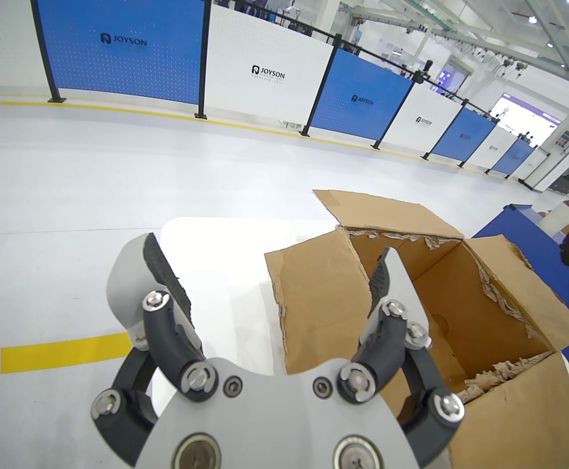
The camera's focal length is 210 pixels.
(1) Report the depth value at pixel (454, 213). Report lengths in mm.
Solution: roughly 2773 millimetres
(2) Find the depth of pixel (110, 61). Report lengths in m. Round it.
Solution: roughly 1.87 metres
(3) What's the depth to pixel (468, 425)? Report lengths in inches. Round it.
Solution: roughly 7 inches
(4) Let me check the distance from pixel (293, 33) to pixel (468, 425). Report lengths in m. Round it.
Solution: roughly 3.18 metres
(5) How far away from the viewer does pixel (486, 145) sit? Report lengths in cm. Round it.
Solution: roughly 464 centimetres
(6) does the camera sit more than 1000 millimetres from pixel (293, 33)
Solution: yep
